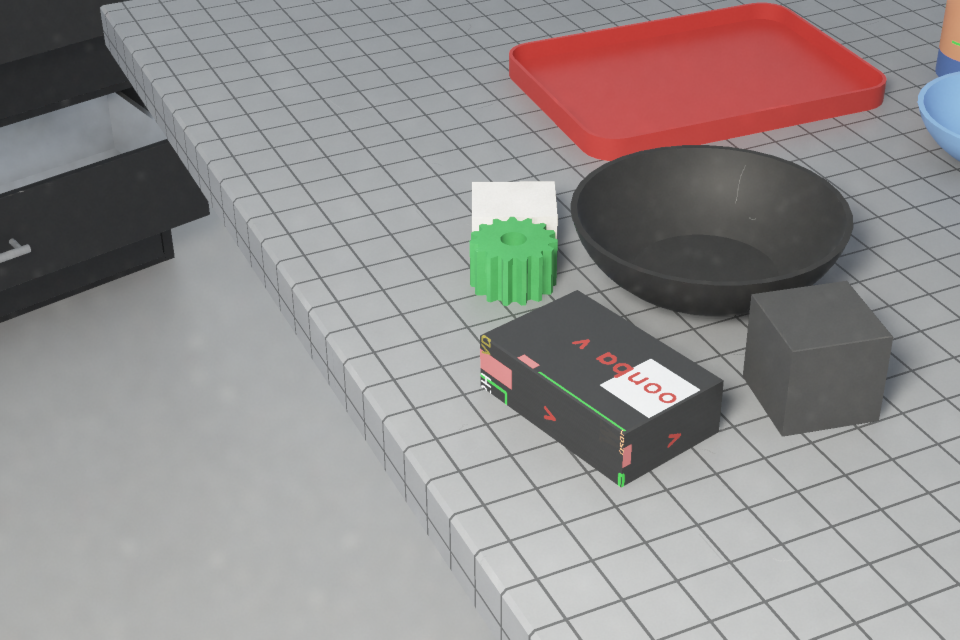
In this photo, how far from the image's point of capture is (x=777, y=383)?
0.621m

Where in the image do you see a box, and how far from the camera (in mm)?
(601, 386), 608 mm

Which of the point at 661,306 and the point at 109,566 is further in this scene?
the point at 109,566

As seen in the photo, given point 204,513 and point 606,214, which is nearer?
point 606,214

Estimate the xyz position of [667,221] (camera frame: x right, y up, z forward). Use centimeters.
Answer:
(9.1, 4.8, 75.1)

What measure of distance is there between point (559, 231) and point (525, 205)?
0.103ft

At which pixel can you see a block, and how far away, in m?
(816,357), 0.606 m

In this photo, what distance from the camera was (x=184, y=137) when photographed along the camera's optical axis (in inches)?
33.92

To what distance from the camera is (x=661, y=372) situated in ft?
2.020

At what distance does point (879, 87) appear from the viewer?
0.864 m

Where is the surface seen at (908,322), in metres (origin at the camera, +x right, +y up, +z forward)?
(0.192, -0.001, 0.693)

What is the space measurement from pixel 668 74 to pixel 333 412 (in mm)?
1252

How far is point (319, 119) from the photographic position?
864 millimetres

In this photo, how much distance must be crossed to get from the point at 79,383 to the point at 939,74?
59.37 inches

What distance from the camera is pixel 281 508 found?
1.925 meters

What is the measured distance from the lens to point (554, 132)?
2.786ft

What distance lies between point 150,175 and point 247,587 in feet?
2.010

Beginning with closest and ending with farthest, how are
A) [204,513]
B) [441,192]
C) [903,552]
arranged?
[903,552] → [441,192] → [204,513]

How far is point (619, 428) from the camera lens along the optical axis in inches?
23.08
